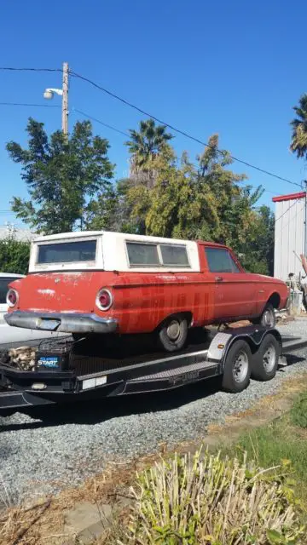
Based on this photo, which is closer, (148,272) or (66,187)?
(148,272)

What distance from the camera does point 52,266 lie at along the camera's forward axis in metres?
6.49

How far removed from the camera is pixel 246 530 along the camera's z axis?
2.33m

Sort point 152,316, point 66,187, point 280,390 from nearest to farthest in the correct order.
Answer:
point 152,316, point 280,390, point 66,187

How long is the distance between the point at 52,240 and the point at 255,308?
11.6ft

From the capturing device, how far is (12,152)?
15.6m

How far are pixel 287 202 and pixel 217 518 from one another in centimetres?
2801

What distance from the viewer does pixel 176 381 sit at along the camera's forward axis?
587 centimetres

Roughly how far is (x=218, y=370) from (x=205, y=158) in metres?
15.2

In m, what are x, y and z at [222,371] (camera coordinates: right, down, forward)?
(0.92, 1.34, 6.69)

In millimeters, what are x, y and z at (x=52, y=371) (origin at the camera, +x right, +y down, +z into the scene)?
(-1011, 993, 4977)

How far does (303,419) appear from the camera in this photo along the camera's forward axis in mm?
5422

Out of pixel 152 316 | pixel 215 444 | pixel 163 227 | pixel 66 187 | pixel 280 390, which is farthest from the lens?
pixel 163 227

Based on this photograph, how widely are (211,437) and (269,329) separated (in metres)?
2.91

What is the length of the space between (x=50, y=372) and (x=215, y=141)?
17862 millimetres

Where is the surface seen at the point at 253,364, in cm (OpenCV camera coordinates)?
(153, 140, 761)

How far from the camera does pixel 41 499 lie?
3760 mm

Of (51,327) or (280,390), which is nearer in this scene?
(51,327)

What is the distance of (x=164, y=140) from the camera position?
104 feet

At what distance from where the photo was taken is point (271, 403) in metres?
6.56

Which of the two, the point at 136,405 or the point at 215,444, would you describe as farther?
the point at 136,405

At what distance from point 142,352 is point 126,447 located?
1635 mm

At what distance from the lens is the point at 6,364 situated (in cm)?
542
